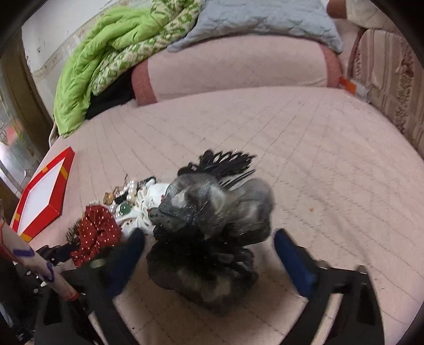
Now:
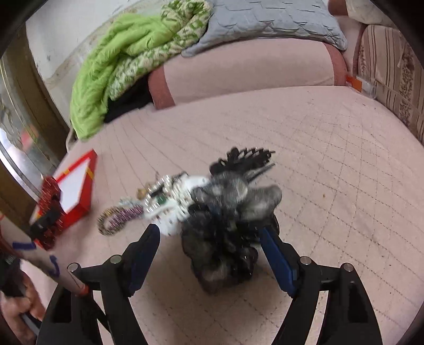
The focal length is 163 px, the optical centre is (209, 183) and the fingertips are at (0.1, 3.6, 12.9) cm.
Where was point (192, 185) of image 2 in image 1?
[157, 193]
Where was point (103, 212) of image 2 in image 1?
[72, 215]
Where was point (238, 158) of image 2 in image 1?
[212, 163]
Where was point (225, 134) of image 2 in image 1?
[203, 134]
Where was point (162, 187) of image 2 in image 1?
[126, 194]
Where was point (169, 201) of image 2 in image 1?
[132, 210]
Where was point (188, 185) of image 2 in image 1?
[152, 193]
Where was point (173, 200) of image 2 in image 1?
[137, 210]
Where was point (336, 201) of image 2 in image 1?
[326, 215]
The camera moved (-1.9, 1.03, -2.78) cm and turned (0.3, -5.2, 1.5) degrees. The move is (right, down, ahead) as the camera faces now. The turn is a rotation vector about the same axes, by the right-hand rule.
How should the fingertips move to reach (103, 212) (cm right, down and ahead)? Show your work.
Same point in image 1: (72, 215)
Lens distortion: too large to triangulate
Depth ≈ 25.6 cm
Right of the camera ≈ -19.8 cm
Down from the camera ≈ 5.4 cm
From the fingertips = (right, down, depth) − fingertips = (-19.8, 5.4, 25.6) − (0.1, 3.6, 12.9) = (-19.9, 1.8, 12.7) cm
Between the fingers? no
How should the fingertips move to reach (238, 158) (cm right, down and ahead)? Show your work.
Same point in image 1: (212, 163)
Lens distortion: small
With the camera's turn undone = (212, 163) rotated by (-0.3, 5.2, -1.5) degrees = (226, 163)
Shift in x = 226 − 238 = -12 px
Pixels from centre = 226 − 209 = 17 px
Depth = (focal length × move right − pixels from centre × move ahead) ÷ shift = (163 × (-1.9) − 17 × (-2.78)) ÷ (-12) = (-309.7 − (-47.26)) ÷ (-12) = -262.44 ÷ (-12) = 21.9 cm
Right of the camera ≈ 4.1 cm
Down from the camera ≈ -3.4 cm
From the fingertips = (right, down, depth) − fingertips = (4.1, -3.4, 21.9) − (0.1, 3.6, 12.9) = (4.0, -7.0, 9.0) cm
Between the fingers? no
